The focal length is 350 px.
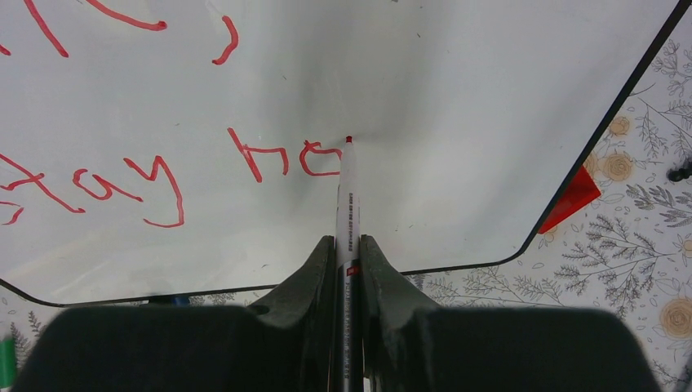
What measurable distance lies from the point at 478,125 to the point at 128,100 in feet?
0.593

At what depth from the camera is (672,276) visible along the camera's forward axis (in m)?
0.340

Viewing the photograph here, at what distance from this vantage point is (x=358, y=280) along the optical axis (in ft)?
0.363

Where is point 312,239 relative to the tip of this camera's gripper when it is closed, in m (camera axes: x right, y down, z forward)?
(-0.028, 0.012, 0.125)

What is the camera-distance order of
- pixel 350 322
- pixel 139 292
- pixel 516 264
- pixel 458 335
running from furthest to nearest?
pixel 516 264 → pixel 139 292 → pixel 350 322 → pixel 458 335

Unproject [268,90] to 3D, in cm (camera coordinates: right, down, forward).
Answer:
(-3.9, -5.4, 17.1)

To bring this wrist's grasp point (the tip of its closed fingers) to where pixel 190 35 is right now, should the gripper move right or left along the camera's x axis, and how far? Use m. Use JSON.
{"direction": "left", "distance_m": 0.066}

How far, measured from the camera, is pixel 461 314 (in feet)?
0.107

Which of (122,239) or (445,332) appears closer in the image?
(445,332)

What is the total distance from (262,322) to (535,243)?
35.2 centimetres

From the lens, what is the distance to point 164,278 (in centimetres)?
29.0

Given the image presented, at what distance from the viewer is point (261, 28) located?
0.488 feet

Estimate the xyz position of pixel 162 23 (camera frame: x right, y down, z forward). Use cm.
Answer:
(-7.6, -7.2, 14.2)

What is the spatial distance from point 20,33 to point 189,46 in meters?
0.062

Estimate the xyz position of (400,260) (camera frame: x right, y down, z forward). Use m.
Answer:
(0.044, 0.052, 0.302)

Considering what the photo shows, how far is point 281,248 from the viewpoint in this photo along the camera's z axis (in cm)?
27.6

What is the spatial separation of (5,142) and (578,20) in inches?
10.98

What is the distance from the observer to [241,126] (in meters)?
0.186

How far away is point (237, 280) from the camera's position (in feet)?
0.990

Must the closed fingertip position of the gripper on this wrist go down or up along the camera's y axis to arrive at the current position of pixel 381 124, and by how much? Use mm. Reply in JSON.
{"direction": "up", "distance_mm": 60}

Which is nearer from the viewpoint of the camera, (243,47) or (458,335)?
(458,335)

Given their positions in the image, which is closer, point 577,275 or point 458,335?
point 458,335

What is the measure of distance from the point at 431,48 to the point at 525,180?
0.120 meters

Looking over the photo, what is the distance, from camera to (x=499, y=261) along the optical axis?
1.059 feet

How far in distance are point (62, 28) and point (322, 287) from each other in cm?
14.8

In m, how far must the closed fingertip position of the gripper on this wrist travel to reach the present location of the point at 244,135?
0.087

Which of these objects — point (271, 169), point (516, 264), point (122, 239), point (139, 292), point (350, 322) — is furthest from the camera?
point (516, 264)
